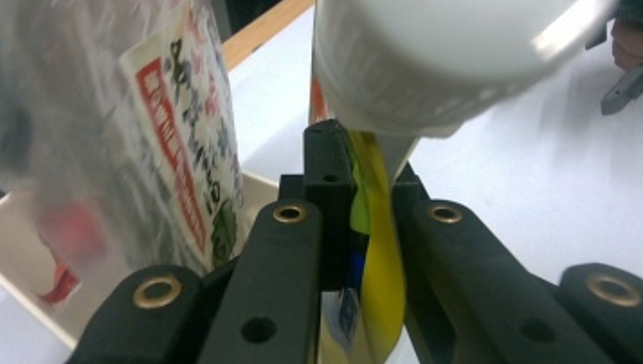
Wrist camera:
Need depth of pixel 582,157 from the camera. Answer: 0.337 metres
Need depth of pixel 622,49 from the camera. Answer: 0.350 metres
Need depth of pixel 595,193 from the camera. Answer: 0.308 metres
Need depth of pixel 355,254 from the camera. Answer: 0.085 metres
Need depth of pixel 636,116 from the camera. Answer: 0.367 metres
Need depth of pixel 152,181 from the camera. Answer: 0.126 metres
